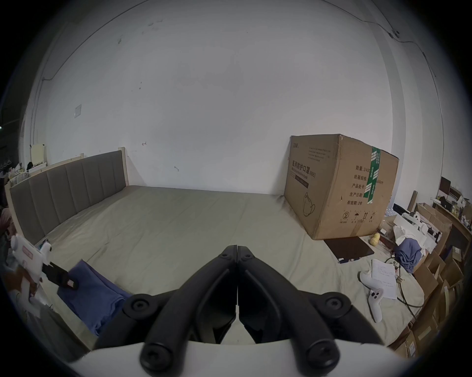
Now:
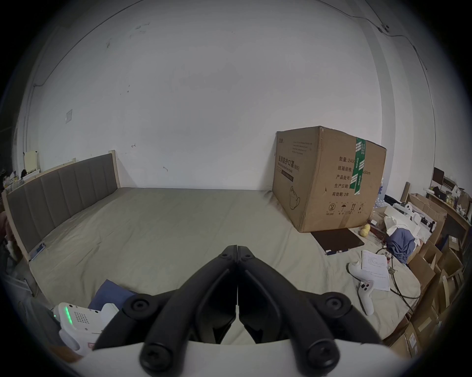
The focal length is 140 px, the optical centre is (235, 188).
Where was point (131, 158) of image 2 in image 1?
[141, 157]
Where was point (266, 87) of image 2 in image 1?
[282, 90]
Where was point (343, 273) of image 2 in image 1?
[355, 281]
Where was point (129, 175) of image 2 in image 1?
[139, 173]
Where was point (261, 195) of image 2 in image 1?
[273, 200]
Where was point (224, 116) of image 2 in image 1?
[239, 118]
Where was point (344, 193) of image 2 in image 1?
[357, 201]
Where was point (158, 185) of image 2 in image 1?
[168, 185]
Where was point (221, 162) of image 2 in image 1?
[234, 165]
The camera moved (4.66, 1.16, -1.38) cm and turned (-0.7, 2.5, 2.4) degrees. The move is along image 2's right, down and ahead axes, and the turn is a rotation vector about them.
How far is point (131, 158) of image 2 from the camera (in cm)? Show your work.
In image 1: (141, 157)
Lens distortion: too large to triangulate
Depth ≈ 105.8 cm
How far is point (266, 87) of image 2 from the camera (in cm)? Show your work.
In image 1: (282, 90)
Lens distortion: too large to triangulate
Depth ≈ 90.6 cm
